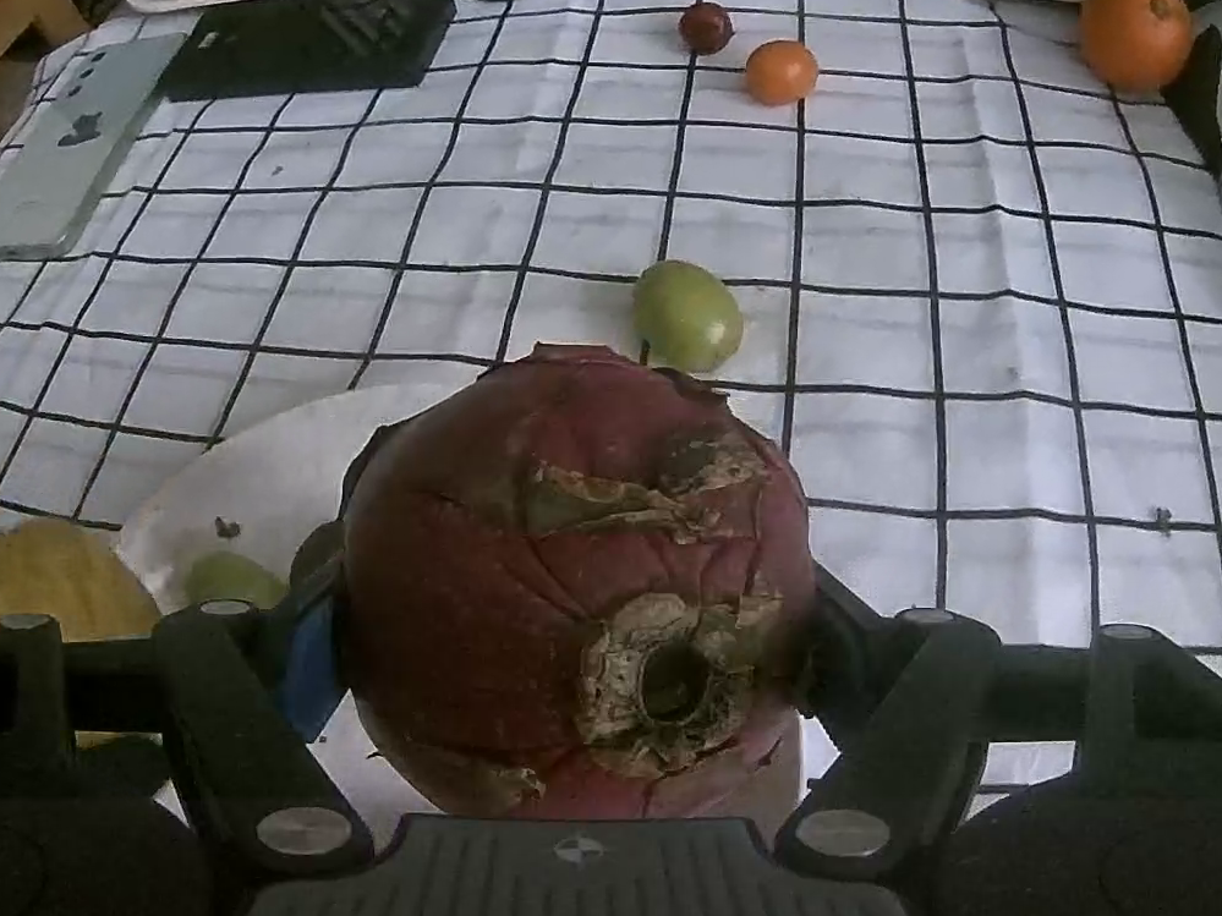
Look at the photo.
Q1. If the photo were rotated 180 degrees, would the green fruit at pixel column 686, row 311 be to the right or left of the orange at pixel column 1135, row 25?
A1. right

Q2. If the orange at pixel column 1135, row 25 is towed to the right on screen, is it being pulled toward the green fruit at pixel column 686, row 311?
A2. no

